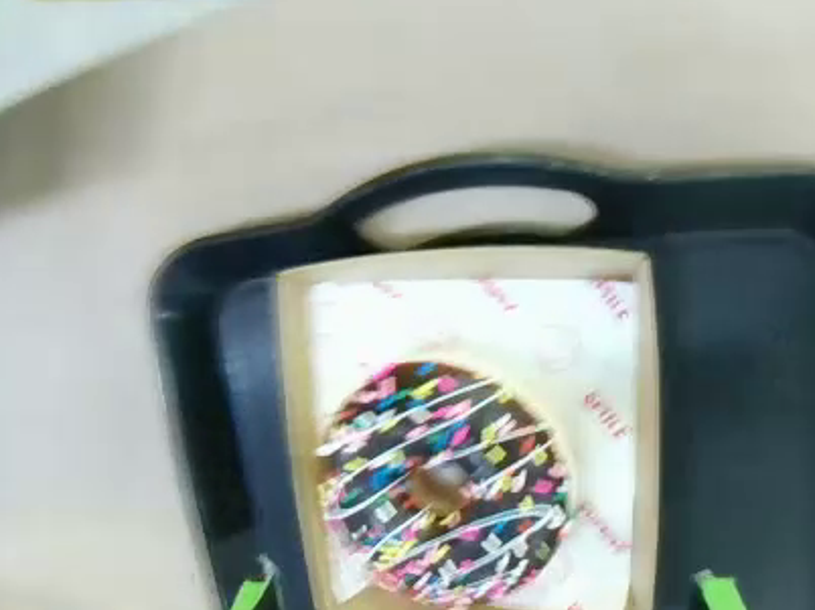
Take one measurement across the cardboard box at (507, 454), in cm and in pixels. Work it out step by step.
Real size ≈ 13.4 cm
Opposite edges: (292, 454), (657, 454)
Size in pixels = 657 - 292 = 365 px
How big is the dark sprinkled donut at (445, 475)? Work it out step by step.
Real size ≈ 8.8 cm
Opposite edges: (346, 403), (538, 568)
Size in pixels = √((538 - 346)² + (568 - 403)²) = 253 px
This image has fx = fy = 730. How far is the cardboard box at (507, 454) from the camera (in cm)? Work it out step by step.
Distance from the camera = focal length · real size / size in pixels = 730 · 13.4 / 365 = 26.8 cm
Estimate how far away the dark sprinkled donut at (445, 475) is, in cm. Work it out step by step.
Distance from the camera = focal length · real size / size in pixels = 730 · 8.8 / 253 = 25.4 cm
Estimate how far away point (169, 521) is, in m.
0.358
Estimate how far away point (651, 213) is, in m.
0.239
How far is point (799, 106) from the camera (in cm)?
22.7
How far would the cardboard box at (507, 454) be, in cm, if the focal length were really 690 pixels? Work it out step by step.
Distance from the camera = focal length · real size / size in pixels = 690 · 13.4 / 365 = 25.3 cm
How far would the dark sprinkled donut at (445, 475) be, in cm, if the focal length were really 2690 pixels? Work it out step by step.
Distance from the camera = focal length · real size / size in pixels = 2690 · 8.8 / 253 = 93.6 cm
